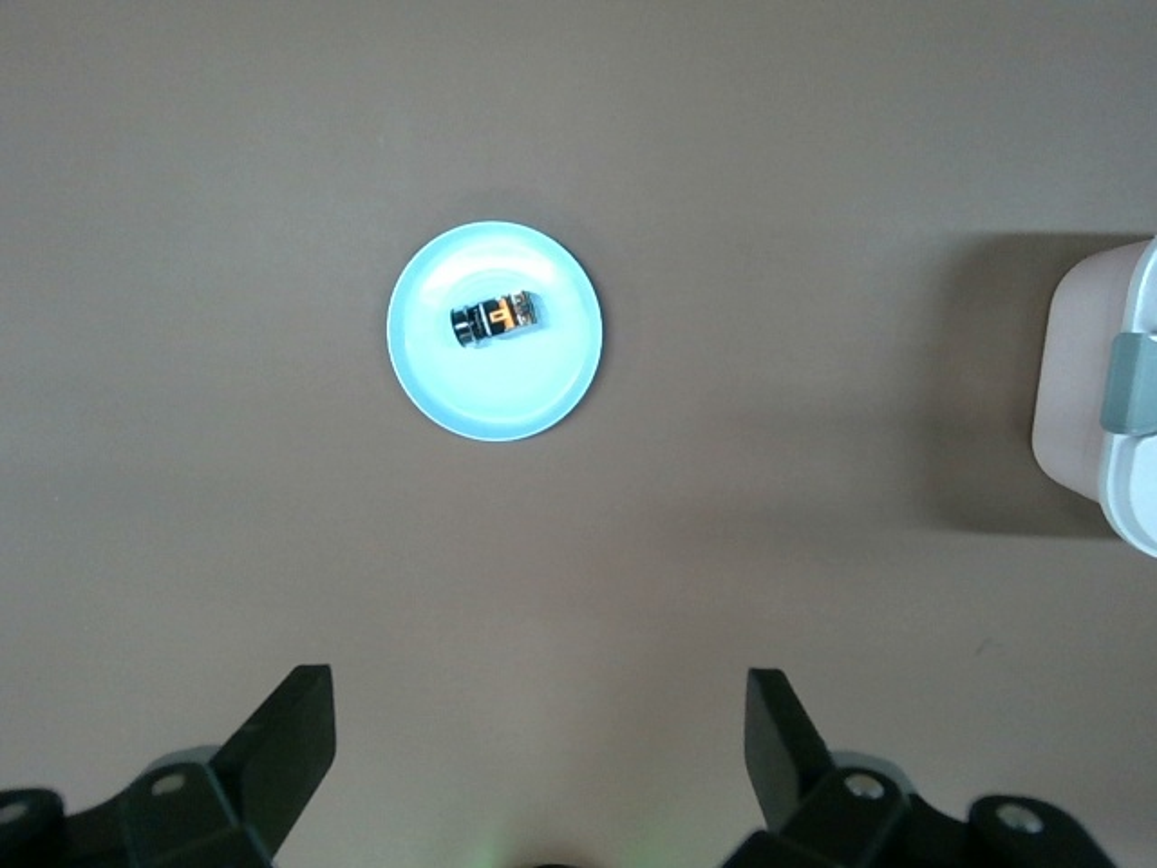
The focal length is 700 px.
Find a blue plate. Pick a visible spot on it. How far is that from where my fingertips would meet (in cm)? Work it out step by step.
Where the fingertips would meet: at (540, 706), depth: about 16.4 cm
Blue plate: at (508, 387), depth: about 61.8 cm
Ahead = object depth - fingertip depth = 61.8 - 16.4 = 45.4 cm
Right of the fingertips: about -5.6 cm
Down from the fingertips: about -11.0 cm
Distance = sqrt(ahead^2 + right^2 + down^2) = sqrt(45.4^2 + (-5.6)^2 + (-11.0)^2) = 47.0 cm
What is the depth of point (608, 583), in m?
0.649
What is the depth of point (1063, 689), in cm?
64.0
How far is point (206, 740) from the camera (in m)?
0.706
